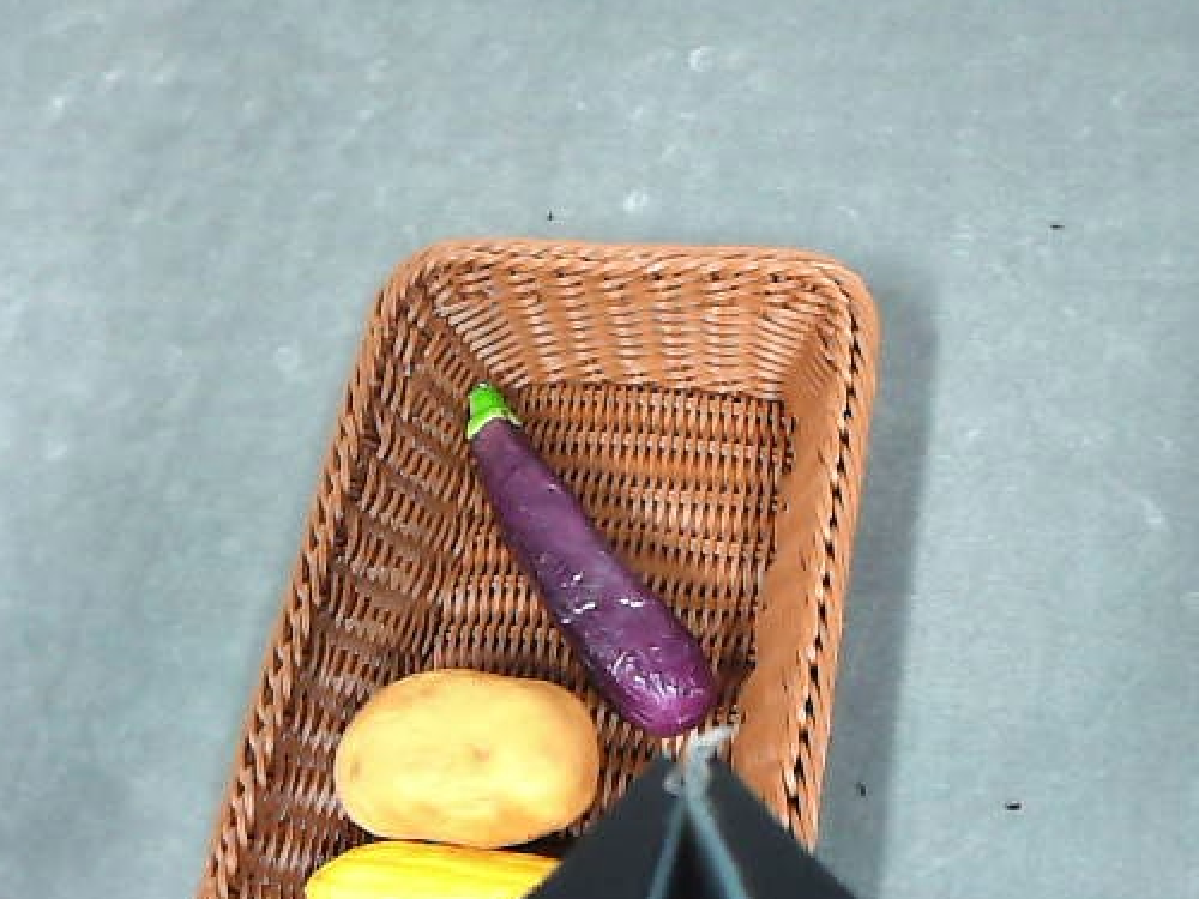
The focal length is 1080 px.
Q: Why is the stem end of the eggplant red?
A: The stem end of the eggplant is not red; it is green.
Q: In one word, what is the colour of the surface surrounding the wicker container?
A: Grey
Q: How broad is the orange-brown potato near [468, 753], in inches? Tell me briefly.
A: My estimate is 2.2 inches.
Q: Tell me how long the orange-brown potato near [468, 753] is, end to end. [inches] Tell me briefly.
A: It measures roughly 3.4 inches.
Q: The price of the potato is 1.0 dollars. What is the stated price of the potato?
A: 1.0 dollars
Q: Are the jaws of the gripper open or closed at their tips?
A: The jaws of the gripper are closed at their tips.
